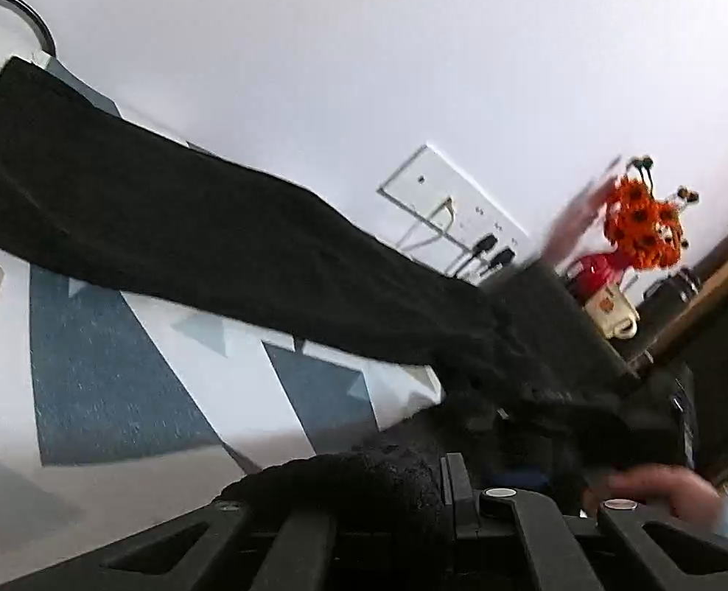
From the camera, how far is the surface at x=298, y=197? 0.568 metres.
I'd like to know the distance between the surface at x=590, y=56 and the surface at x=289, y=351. 0.639 metres.
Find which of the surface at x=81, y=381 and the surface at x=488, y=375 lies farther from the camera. The surface at x=488, y=375.
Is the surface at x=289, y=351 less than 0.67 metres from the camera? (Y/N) Y.
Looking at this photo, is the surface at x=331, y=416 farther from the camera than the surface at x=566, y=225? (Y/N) N.
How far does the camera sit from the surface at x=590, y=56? 0.726 metres.
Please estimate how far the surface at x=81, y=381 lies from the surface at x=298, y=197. 0.355 metres.
